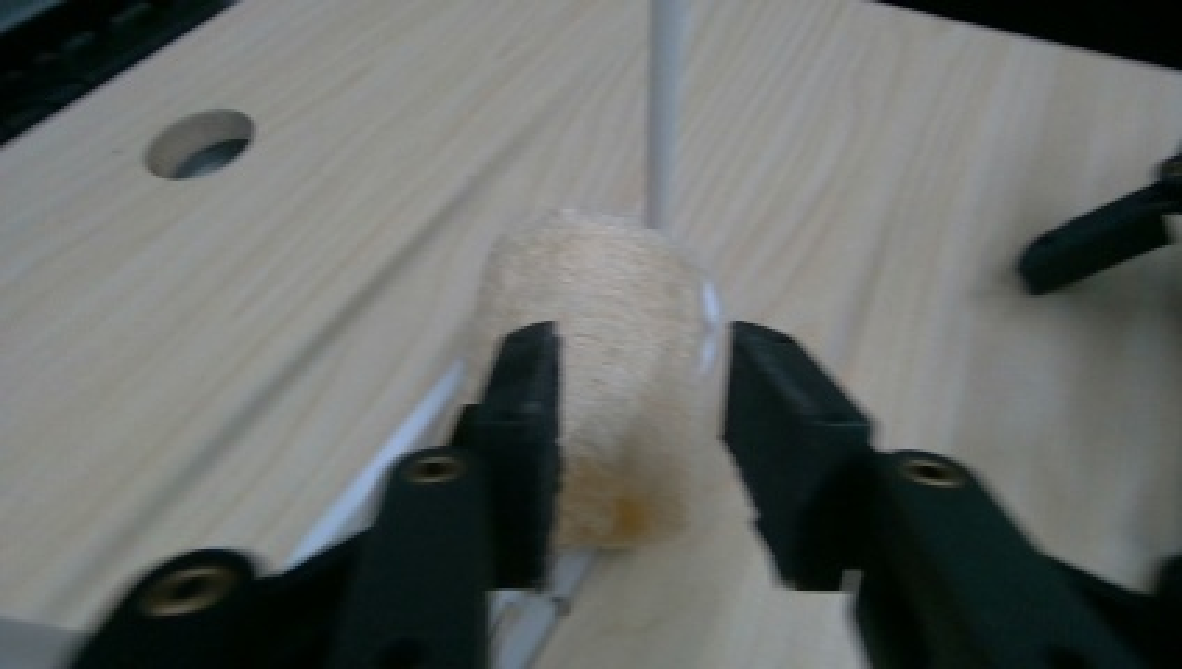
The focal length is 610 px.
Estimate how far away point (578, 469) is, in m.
0.139
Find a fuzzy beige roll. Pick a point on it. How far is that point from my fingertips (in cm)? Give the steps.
Where the fingertips would meet: pixel (646, 369), depth ≈ 11.2 cm
Fuzzy beige roll: pixel (589, 271), depth ≈ 15.0 cm
Forward = object depth - fingertip depth = 15.0 - 11.2 = 3.8 cm
Right of the fingertips ≈ -1.0 cm
Down from the fingertips ≈ -2.2 cm
Distance = √(forward² + right² + down²) = √(3.8² + (-1.0)² + (-2.2)²) = 4.5 cm
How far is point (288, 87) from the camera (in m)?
0.303
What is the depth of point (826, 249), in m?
0.229
